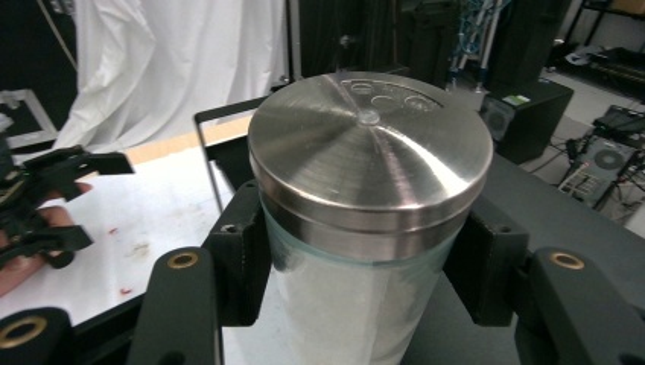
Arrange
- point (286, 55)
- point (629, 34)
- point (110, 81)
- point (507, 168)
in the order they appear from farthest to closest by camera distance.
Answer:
point (629, 34) > point (286, 55) > point (110, 81) > point (507, 168)

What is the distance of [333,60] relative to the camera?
6.722 feet

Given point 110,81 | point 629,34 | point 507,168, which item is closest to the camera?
point 507,168

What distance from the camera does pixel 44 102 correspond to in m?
1.50

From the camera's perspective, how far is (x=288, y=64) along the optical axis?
1.92m

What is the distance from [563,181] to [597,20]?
1.97m

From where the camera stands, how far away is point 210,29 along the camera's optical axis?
1.58 meters

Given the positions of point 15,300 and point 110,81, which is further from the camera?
point 110,81

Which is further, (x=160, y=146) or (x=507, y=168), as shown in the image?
(x=160, y=146)

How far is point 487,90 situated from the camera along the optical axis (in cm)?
231.6

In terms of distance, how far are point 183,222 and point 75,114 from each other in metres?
1.43

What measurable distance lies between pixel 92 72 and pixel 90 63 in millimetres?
39

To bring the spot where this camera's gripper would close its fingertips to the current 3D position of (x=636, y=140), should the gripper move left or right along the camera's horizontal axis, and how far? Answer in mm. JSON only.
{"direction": "right", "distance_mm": 1128}

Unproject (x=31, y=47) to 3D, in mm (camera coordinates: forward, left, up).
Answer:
(1375, 1216, 566)

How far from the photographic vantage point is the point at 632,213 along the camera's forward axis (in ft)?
4.53

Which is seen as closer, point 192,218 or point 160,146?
point 192,218

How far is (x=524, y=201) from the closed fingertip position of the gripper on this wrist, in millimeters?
175

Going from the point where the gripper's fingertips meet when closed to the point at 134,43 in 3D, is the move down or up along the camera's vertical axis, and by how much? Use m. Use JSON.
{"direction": "up", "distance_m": 0.615}

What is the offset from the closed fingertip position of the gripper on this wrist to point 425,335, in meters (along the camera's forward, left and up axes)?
(0.047, -0.041, -0.066)

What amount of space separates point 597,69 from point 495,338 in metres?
3.02

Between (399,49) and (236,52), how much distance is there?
0.86m

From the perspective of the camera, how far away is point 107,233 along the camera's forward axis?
0.40 metres

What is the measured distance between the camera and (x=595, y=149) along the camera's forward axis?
1244 millimetres

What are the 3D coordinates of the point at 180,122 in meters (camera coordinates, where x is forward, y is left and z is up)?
(1.720, 0.737, 0.316)

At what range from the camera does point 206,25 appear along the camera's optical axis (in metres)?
1.57

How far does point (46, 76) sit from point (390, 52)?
5.019ft

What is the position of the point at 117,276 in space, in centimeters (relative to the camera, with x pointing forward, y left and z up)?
(35.3, 21.9, -10.1)
